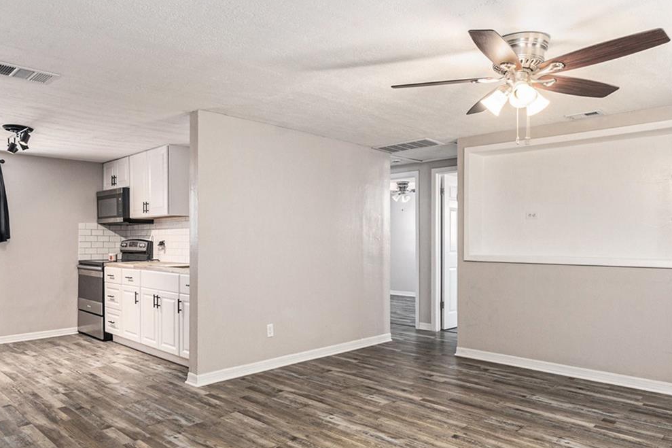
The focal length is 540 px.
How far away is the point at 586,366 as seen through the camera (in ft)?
16.0

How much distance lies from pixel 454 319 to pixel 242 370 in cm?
361

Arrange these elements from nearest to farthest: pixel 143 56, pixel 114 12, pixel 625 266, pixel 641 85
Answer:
pixel 114 12, pixel 143 56, pixel 641 85, pixel 625 266

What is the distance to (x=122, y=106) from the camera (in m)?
4.21

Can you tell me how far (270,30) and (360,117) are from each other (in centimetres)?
202

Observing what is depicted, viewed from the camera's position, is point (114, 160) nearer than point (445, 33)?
No

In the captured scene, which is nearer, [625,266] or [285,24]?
[285,24]

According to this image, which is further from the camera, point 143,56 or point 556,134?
point 556,134

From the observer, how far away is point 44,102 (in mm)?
4067

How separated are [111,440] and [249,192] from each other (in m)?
2.44

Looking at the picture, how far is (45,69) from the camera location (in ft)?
10.9

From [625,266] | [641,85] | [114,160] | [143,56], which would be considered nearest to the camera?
[143,56]

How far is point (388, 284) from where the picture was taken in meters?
6.41

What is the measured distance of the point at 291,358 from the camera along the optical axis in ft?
17.0

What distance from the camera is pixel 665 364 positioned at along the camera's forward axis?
4.49 meters

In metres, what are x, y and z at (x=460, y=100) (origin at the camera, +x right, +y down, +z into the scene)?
(0.95, -0.94, 4.29)

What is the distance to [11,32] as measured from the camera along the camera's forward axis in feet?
9.05

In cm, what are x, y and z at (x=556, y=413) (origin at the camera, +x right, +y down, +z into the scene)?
(156, 135, 389)

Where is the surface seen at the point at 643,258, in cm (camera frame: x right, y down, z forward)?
(256, 30, 470)

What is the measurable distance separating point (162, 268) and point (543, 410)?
3.71 meters

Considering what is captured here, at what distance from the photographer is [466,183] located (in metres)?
5.73

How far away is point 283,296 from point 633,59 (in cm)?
333

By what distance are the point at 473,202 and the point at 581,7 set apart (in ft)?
10.3
